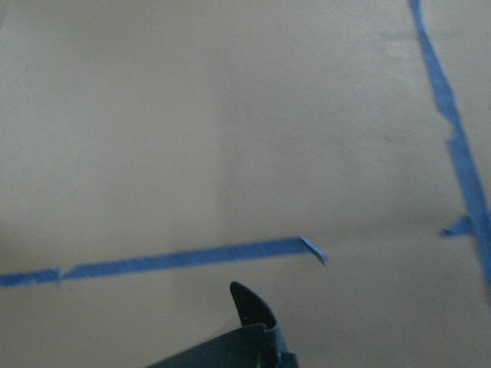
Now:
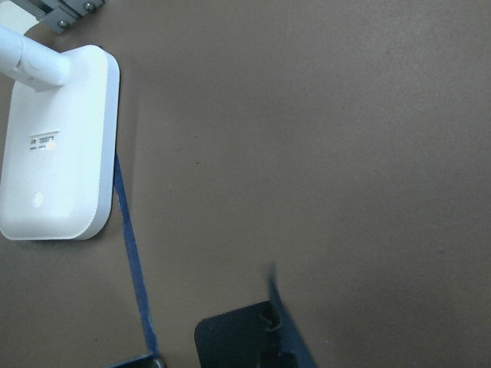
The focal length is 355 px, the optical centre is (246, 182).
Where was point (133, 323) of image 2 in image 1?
out of view
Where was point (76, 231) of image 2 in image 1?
out of view
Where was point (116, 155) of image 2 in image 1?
out of view
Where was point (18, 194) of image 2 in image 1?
out of view
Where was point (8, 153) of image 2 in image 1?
out of view
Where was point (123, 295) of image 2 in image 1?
out of view
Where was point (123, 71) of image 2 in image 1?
out of view
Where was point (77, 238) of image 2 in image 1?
out of view
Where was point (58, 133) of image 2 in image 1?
out of view
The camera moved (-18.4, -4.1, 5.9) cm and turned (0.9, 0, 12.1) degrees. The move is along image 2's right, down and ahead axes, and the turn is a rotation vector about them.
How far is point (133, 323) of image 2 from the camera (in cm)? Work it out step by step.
In image 1: out of view, so can't triangulate
Depth ≈ 26.6 cm
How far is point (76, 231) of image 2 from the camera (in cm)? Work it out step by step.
In image 1: out of view, so can't triangulate
Depth ≈ 28.1 cm
